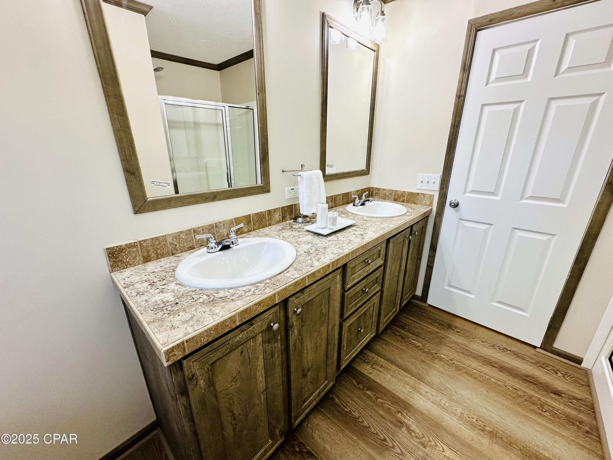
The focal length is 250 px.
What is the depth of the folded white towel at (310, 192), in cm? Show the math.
Endpoints: (306, 171), (310, 215)
True size ≈ 28.2 cm
Apparent size = √((310 − 306)² + (215 − 171)²) = 44 px
Distance from the camera = focal length × true size / apparent size = 250 × 28.2 / 44 = 160.2 cm
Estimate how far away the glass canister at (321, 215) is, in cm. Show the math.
Endpoints: (322, 202), (321, 228)
True size ≈ 15.1 cm
Apparent size = √((322 − 321)² + (228 − 202)²) = 26 px
Distance from the camera = focal length × true size / apparent size = 250 × 15.1 / 26 = 145.2 cm
